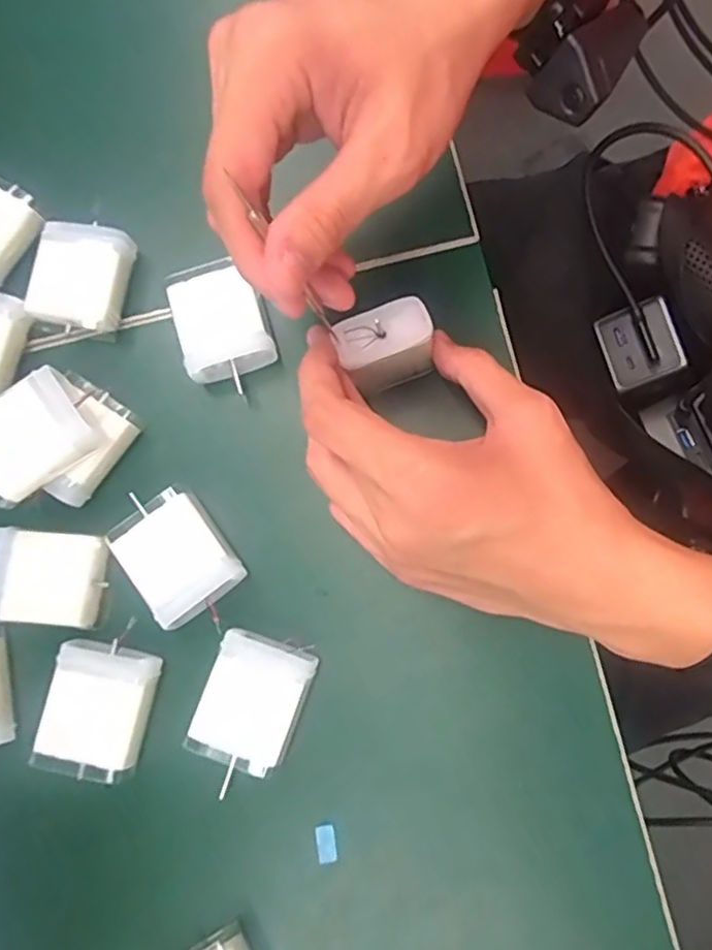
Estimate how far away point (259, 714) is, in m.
0.274
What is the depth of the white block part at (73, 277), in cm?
32.1
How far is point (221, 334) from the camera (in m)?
0.305
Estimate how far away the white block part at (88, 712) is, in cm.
28.4
